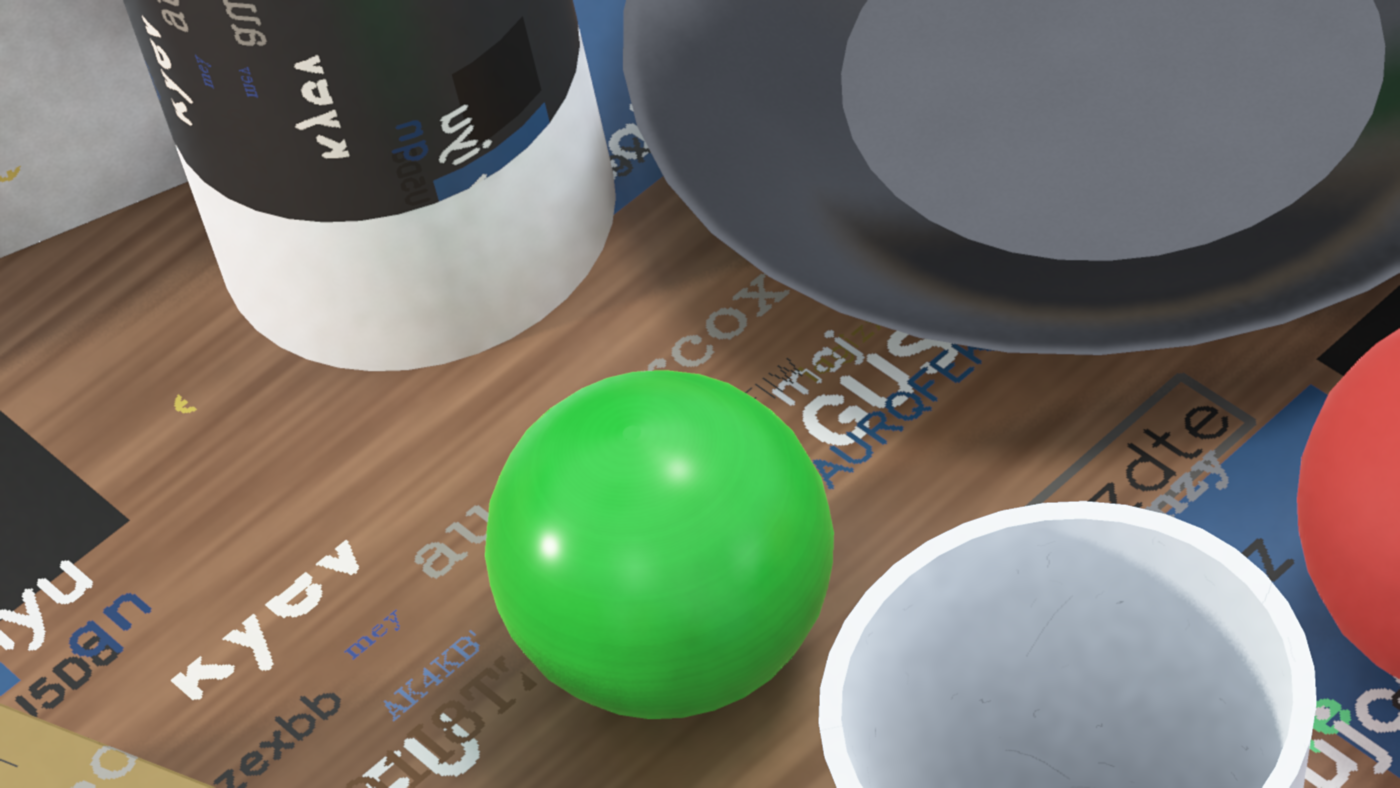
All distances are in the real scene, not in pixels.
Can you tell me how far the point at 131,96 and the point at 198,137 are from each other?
0.054 metres

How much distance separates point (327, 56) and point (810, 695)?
0.133 meters

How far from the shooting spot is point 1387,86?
2.257 feet

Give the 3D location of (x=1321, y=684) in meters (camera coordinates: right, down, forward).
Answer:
(0.101, 0.047, 0.610)

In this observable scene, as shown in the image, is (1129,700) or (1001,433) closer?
(1129,700)

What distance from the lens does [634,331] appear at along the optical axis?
68.2 cm

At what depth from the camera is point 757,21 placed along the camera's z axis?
2.341ft

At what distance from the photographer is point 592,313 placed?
687 millimetres

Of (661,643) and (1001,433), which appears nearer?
(661,643)

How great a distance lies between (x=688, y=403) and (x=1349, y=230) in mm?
133

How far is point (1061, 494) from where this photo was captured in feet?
2.111

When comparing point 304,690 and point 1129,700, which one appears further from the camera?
point 304,690

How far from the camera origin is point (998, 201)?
0.684 m

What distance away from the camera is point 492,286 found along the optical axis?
67.4 cm

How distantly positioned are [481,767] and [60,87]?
0.161 meters

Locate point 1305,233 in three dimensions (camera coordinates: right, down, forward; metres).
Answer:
(0.107, -0.028, 0.662)

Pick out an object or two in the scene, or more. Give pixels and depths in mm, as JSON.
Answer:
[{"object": "ball", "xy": [659, 544], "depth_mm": 584}]

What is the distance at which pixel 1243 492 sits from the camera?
25.11 inches
